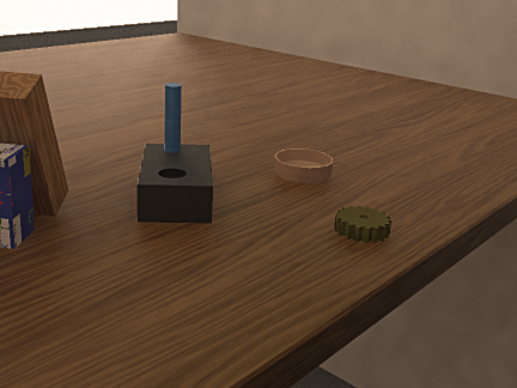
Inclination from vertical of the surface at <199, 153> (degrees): 90°
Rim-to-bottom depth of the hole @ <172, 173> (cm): 0.7 cm
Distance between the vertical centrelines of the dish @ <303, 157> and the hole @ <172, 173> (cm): 15.8 cm
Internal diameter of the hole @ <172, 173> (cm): 2.3 cm
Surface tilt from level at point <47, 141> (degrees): 90°
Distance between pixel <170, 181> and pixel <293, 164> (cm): 17.6 cm
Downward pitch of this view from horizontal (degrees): 22°
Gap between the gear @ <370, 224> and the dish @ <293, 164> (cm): 8.1 cm
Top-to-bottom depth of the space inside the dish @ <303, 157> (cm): 1.2 cm
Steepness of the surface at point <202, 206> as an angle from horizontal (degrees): 90°
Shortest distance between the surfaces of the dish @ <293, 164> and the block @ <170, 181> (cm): 6.7 cm
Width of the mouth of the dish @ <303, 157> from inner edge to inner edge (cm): 5.3 cm
